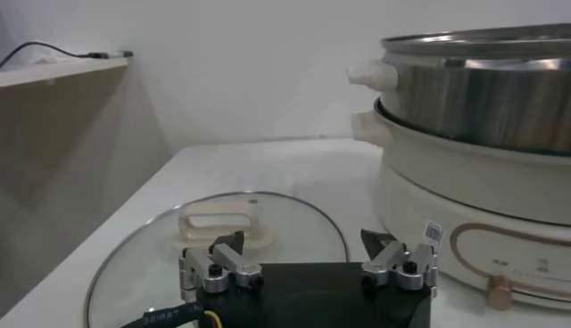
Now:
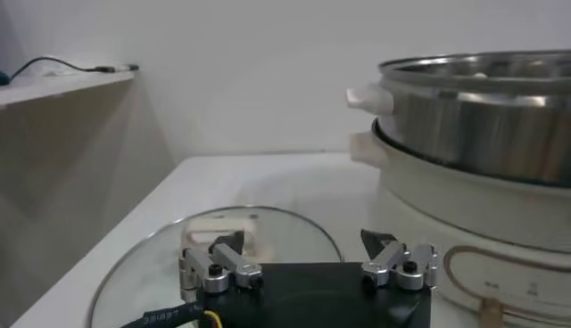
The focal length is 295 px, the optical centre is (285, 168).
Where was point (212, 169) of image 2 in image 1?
[211, 157]
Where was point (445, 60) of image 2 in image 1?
[450, 37]
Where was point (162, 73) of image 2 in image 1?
[158, 59]
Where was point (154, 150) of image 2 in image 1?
[152, 138]
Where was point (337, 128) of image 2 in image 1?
[337, 113]
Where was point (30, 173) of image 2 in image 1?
[27, 164]
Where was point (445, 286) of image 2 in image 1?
[451, 266]
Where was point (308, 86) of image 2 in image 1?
[307, 69]
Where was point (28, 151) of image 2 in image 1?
[24, 142]
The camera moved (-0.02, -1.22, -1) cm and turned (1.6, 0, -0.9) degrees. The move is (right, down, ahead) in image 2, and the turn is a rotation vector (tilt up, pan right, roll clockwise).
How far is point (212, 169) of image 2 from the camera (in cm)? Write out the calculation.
In image 1: (211, 157)
Lens distortion: small
Without the rotation = (211, 157) rotated by (-1.6, 0, 0.9) degrees = (211, 164)
Disparity in y = 164 − 169 = -5 px, too small to triangulate
Depth ≈ 66.1 cm
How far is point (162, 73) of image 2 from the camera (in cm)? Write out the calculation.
In image 1: (158, 59)
Lens distortion: small
Without the rotation = (158, 59) rotated by (-1.6, 0, 0.9) degrees = (161, 66)
Disparity in y = 66 − 73 = -7 px, too small to triangulate
Depth ≈ 66.7 cm
